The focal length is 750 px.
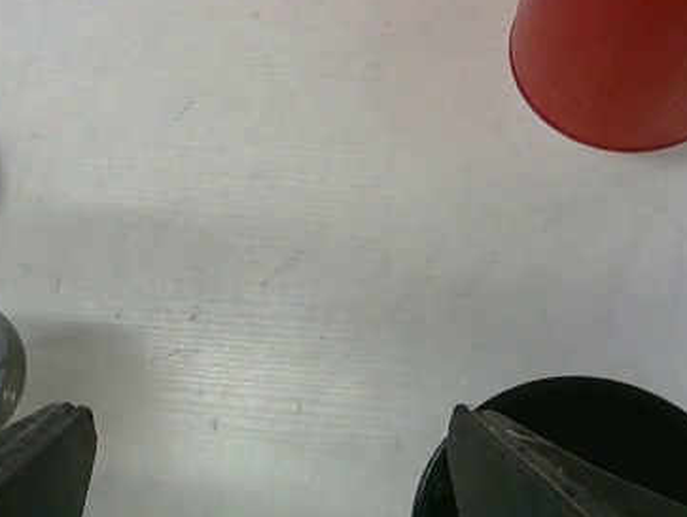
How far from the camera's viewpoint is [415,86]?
0.368 m

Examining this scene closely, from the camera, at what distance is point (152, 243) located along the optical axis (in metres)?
0.355

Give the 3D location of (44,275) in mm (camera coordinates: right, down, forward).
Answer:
(-147, 8, 354)

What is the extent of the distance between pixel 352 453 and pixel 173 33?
232 mm

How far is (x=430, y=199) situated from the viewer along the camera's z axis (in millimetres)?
351

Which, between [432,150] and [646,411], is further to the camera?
[432,150]

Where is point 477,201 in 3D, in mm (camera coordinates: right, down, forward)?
(60, -25, 349)

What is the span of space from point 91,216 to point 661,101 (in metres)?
0.258

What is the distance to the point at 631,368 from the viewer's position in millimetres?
323

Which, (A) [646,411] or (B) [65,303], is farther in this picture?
(B) [65,303]

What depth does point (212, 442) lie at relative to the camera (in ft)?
1.068

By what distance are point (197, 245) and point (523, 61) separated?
0.562 ft

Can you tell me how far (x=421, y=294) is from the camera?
1.109ft

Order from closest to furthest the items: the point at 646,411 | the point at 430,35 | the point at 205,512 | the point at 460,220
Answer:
the point at 646,411
the point at 205,512
the point at 460,220
the point at 430,35

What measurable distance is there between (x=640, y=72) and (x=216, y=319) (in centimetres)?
20.1

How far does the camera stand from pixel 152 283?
1.145ft

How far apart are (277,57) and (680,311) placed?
8.68 inches

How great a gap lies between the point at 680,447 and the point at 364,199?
7.28 inches

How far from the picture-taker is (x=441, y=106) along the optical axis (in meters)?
0.364

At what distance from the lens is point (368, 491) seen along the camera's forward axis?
31.5cm

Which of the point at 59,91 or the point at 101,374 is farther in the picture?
the point at 59,91

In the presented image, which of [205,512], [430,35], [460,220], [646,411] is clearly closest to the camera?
[646,411]

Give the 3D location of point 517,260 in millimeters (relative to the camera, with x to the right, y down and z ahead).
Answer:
(76, 1, 339)
